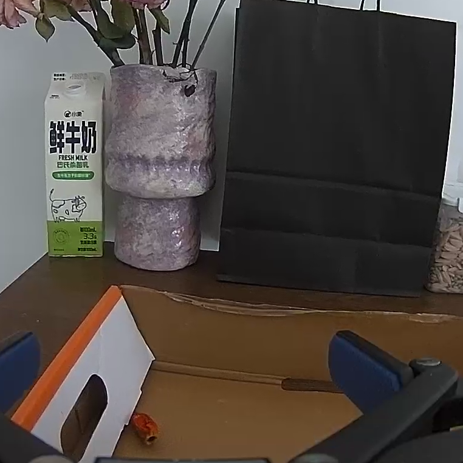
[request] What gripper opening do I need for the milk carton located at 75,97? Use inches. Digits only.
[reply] 2.8
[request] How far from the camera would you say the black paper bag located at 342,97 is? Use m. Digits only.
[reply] 0.464
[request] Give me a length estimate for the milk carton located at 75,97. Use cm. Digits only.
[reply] 23.0
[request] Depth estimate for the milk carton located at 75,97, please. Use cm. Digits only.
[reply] 52.2
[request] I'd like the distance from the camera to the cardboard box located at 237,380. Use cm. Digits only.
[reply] 34.0
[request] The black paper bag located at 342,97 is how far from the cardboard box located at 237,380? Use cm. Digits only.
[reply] 31.7
